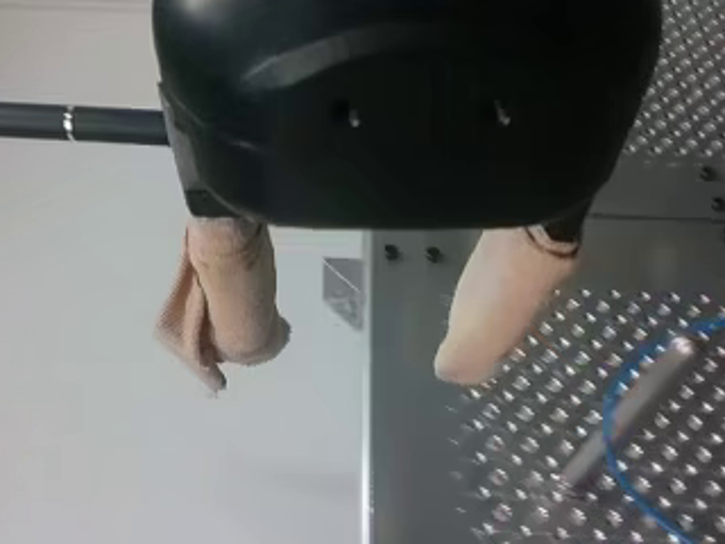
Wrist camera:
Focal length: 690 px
What depth would a depth sensor at the camera report for the spot at (397, 261)? (in centimeters)
Answer: ~48.0 cm.
Which sits in front relative to the camera, the spot at (125, 486) or the spot at (608, 230)?
Answer: The spot at (608, 230).
If I drew a straight line from the spot at (116, 109) to the spot at (125, 486), how long would it be? (in centimeters)
Answer: ~69.5 cm.
If you stretched a string from the spot at (30, 62) straight to the spot at (7, 268), how long would it be? (in centimeters)
Answer: ~53.9 cm.
What distance is the spot at (116, 109) from the camera at? (in centimeters)
Answer: ~59.1 cm.
which is deeper the spot at (7, 268) or the spot at (30, 62)
Answer: The spot at (30, 62).
Estimate depth: the spot at (483, 449). (in centimeters)
Answer: ~40.3 cm.
Measure how far the spot at (397, 261) and the spot at (608, 230) are from each other. (in centimeters)
Answer: ~15.6 cm.
